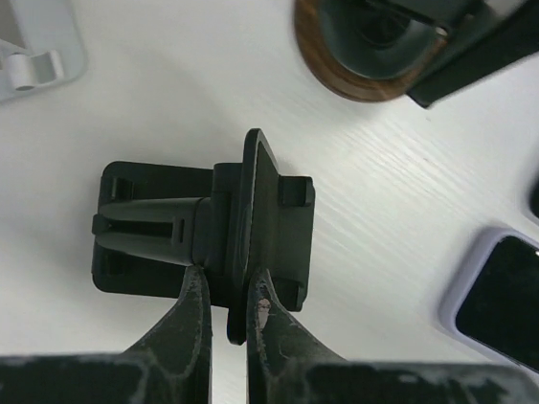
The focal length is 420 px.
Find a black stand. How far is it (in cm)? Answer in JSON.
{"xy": [221, 218], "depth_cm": 13.6}
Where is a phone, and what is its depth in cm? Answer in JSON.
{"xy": [528, 308], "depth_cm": 26.1}
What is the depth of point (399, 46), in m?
0.23
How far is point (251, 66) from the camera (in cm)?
23.5
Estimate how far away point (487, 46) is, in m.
0.14
